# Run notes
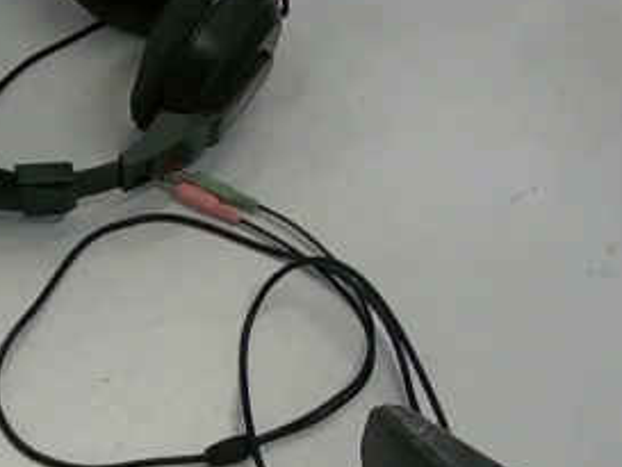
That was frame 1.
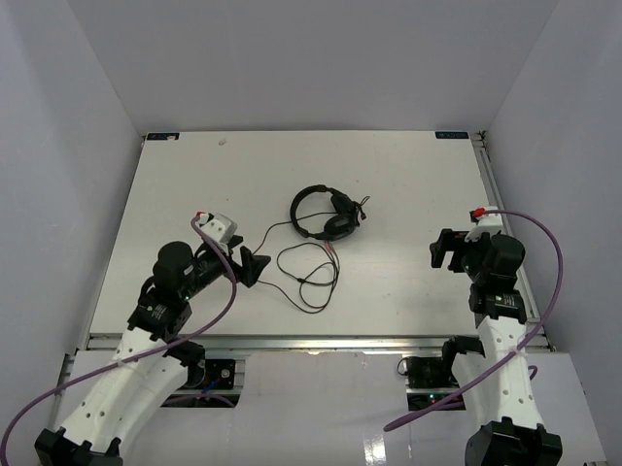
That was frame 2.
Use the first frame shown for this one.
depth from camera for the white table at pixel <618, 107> around 21.1 in
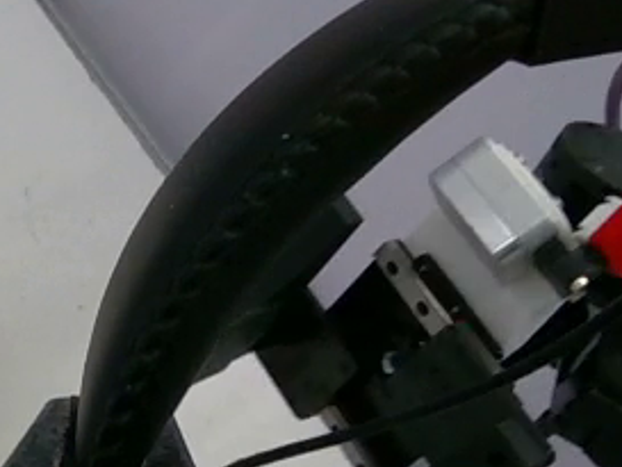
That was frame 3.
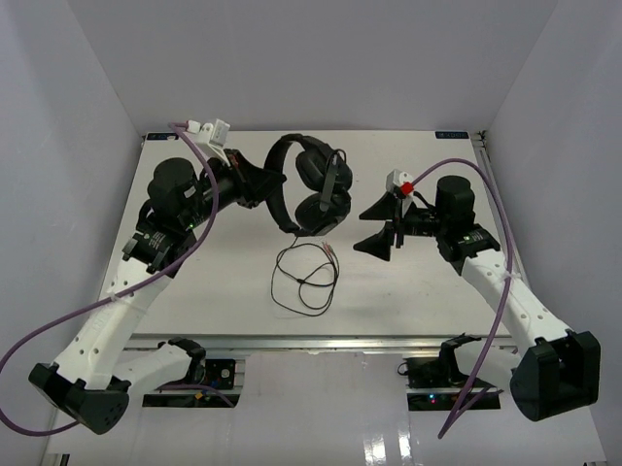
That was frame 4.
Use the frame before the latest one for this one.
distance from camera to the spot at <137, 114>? around 36.9 in
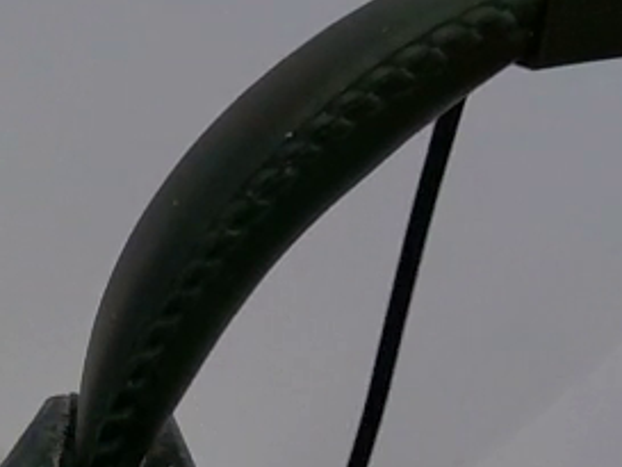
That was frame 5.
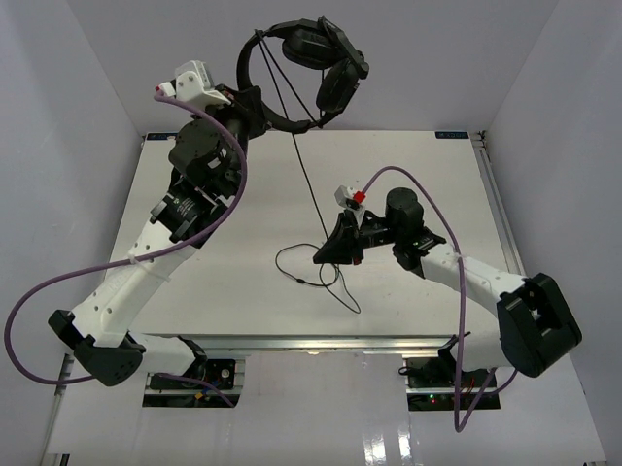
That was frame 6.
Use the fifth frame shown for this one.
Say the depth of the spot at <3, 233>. around 24.6 in
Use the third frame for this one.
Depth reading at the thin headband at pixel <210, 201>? around 4.0 in
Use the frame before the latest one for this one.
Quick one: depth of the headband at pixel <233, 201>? around 3.9 in
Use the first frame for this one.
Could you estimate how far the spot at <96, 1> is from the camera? around 17.7 in
